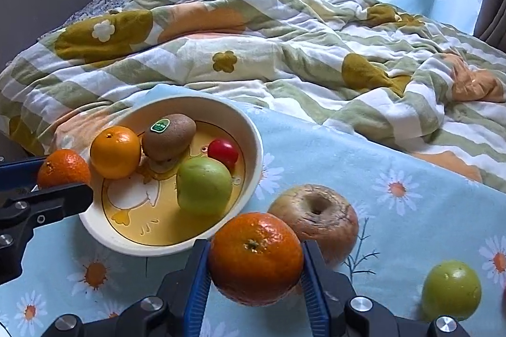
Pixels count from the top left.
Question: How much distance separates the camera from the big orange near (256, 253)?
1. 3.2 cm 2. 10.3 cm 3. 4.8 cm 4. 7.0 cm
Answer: 2

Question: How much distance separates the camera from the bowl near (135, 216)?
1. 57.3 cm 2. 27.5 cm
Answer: 2

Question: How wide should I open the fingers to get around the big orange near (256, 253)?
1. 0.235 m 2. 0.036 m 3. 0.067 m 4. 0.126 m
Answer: 2

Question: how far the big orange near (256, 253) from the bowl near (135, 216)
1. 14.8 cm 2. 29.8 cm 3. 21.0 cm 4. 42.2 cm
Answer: 3

